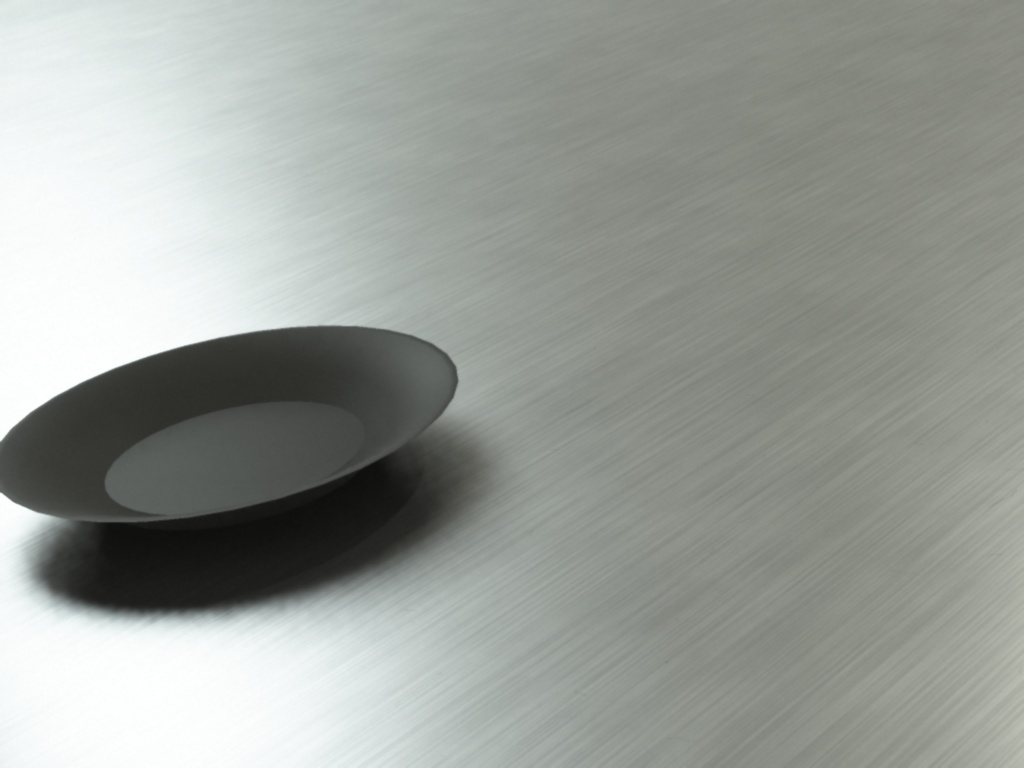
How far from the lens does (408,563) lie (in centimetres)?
57.5

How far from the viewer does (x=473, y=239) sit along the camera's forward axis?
0.864 meters

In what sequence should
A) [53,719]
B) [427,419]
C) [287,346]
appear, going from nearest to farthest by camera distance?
[53,719] → [427,419] → [287,346]

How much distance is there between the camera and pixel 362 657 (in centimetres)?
52.6

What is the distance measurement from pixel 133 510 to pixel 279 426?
0.071m

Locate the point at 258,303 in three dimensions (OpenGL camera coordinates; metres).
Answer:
(-0.110, 0.035, -0.825)

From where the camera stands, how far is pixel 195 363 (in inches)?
28.35

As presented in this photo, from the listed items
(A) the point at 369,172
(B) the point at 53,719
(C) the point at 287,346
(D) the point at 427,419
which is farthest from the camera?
(A) the point at 369,172

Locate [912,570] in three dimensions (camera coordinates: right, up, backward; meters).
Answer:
(0.110, -0.051, -0.525)

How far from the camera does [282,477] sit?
2.094ft

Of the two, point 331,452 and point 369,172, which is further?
point 369,172

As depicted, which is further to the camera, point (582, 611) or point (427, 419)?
point (427, 419)

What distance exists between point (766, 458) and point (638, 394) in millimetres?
76

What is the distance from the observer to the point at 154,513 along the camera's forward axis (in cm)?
62.7

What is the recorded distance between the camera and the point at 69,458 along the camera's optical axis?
0.665 m

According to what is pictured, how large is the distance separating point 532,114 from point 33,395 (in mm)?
393

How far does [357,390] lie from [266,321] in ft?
0.407

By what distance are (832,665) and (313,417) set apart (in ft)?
0.842

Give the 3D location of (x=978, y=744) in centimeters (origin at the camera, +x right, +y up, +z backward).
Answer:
(10.9, -8.4, -44.5)

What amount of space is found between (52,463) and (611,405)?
0.637 feet

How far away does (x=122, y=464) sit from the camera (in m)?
0.670

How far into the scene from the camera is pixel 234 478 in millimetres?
643
